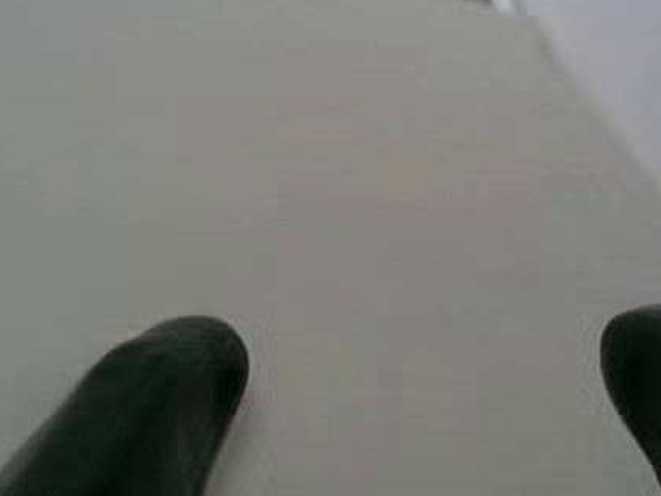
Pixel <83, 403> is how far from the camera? Around 6.9 centimeters
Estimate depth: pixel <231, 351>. Around 9.3 centimeters
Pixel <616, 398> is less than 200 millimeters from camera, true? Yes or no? Yes
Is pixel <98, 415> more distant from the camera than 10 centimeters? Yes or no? No
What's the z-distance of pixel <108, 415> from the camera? Around 6.8 centimeters
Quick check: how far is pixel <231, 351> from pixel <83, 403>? Around 2.7 centimeters
